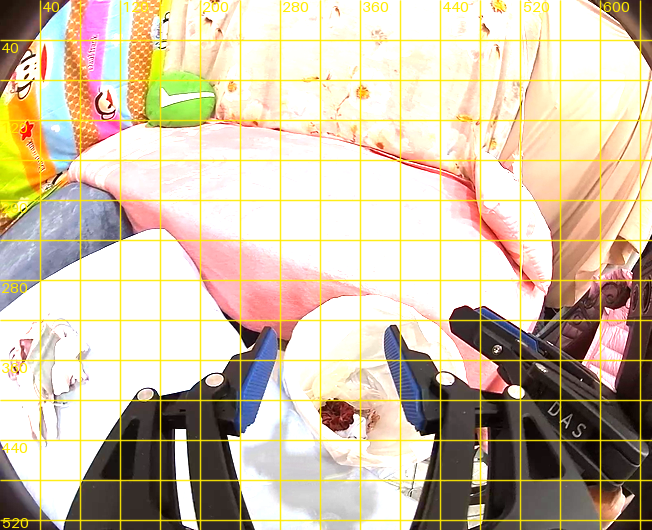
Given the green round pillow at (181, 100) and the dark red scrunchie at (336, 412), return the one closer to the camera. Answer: the dark red scrunchie
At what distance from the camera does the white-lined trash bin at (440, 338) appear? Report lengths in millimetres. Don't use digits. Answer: three hundred forty-five millimetres
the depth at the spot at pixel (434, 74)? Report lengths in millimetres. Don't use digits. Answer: six hundred millimetres
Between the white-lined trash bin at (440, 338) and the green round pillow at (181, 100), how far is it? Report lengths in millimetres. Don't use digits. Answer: one thousand two hundred sixty-two millimetres
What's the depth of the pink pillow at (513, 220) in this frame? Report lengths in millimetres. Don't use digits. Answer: five hundred millimetres
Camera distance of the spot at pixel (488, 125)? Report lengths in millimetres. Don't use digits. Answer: six hundred thirty-four millimetres
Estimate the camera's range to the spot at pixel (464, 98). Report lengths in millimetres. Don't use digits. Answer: six hundred twenty millimetres
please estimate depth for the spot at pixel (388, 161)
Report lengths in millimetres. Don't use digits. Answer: eight hundred eleven millimetres
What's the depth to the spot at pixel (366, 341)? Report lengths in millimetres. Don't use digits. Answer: four hundred twenty-seven millimetres
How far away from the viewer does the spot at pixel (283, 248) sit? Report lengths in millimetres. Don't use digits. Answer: three hundred ninety-three millimetres
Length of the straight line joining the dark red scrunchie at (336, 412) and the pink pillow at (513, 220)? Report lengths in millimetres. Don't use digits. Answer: five hundred ninety-four millimetres
